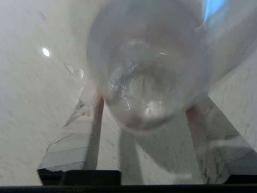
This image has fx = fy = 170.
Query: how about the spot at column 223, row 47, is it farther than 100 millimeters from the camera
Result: Yes
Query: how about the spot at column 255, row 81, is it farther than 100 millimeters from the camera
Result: Yes
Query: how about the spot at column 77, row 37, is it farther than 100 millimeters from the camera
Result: Yes
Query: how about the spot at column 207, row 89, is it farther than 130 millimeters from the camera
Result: Yes
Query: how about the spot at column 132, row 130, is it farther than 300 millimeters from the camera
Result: No
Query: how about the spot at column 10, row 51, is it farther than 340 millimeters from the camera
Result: No
